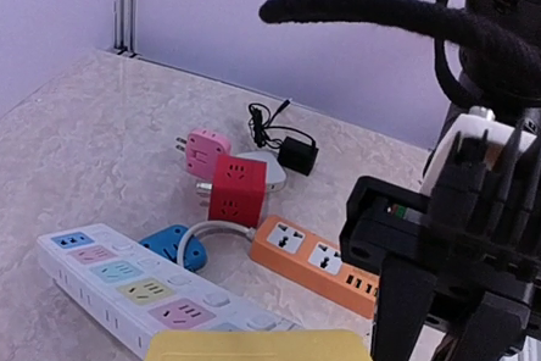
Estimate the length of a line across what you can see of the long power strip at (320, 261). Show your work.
True size ≈ 5.6 cm
Endpoints: (307, 288), (330, 243)
Size in pixels = √((330 − 307)² + (288 − 243)²) = 51 px
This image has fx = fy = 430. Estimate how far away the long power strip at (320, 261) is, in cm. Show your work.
Depth = focal length × true size ÷ size in pixels = 430 × 5.6 ÷ 51 = 47.2 cm
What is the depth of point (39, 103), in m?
0.62
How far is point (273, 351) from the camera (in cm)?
9.8
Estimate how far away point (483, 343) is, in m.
0.13
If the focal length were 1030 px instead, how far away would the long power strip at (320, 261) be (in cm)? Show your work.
Depth = focal length × true size ÷ size in pixels = 1030 × 5.6 ÷ 51 = 113.1 cm
